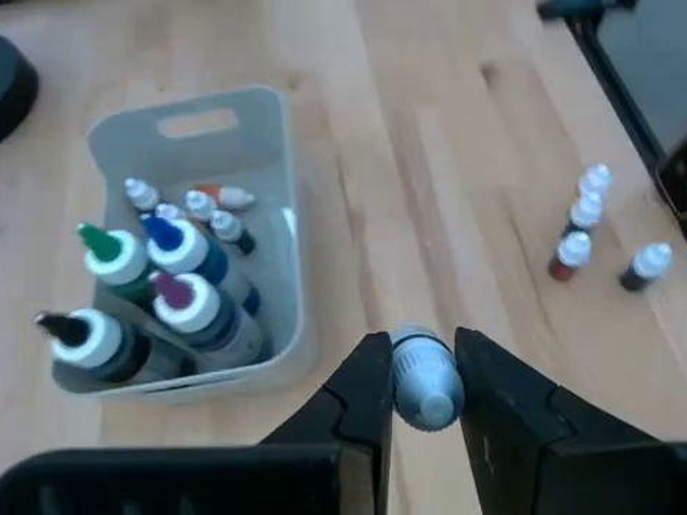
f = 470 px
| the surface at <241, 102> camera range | 32.8 cm |
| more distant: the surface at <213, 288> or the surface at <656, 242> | The surface at <656, 242> |
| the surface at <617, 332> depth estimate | 29.5 cm |
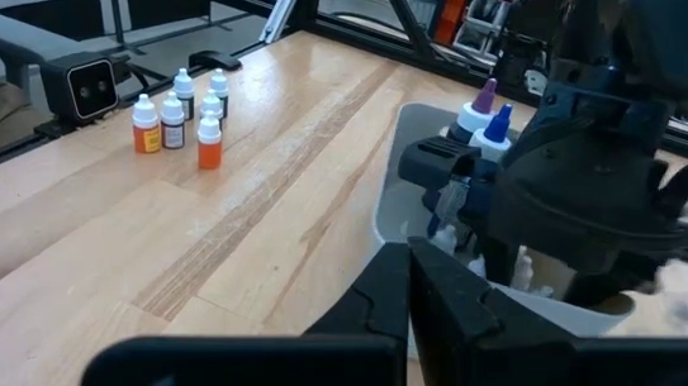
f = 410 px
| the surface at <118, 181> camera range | 31.7 cm |
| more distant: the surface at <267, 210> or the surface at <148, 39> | The surface at <148, 39> |
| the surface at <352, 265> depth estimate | 29.3 cm |
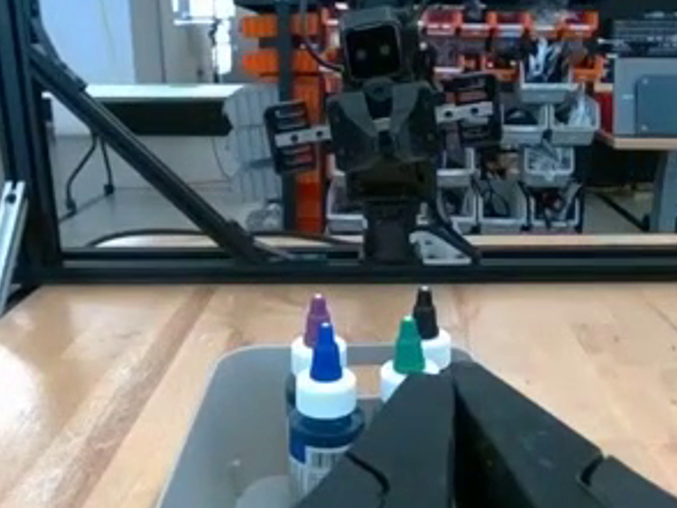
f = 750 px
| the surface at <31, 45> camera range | 72.4 cm |
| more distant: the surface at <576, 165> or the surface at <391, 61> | The surface at <576, 165> |
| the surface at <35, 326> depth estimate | 67.2 cm |
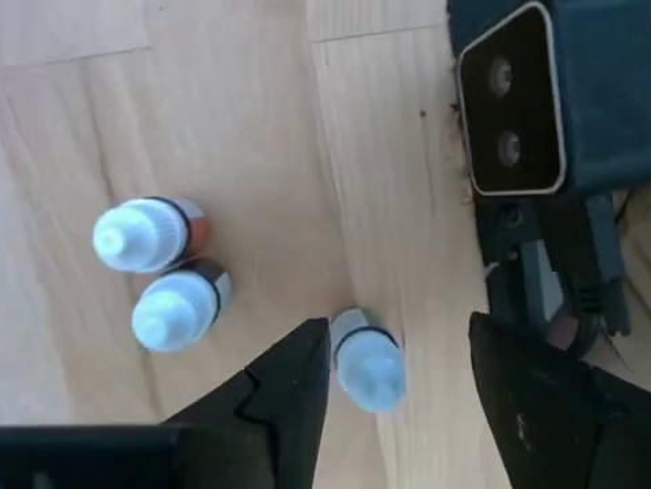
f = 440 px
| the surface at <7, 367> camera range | 14.0 cm |
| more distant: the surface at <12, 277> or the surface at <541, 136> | The surface at <12, 277> |
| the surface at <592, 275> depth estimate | 11.0 cm |
